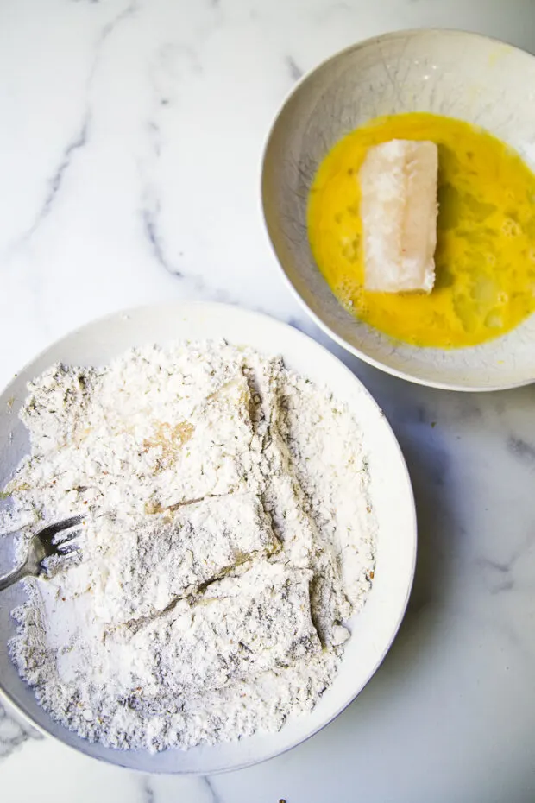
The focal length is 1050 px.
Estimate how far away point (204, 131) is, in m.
0.622
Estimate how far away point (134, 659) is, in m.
0.539
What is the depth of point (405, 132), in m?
0.588
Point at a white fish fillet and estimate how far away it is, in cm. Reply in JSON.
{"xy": [399, 215], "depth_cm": 56.5}
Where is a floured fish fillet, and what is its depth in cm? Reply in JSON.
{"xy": [166, 555], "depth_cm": 53.7}
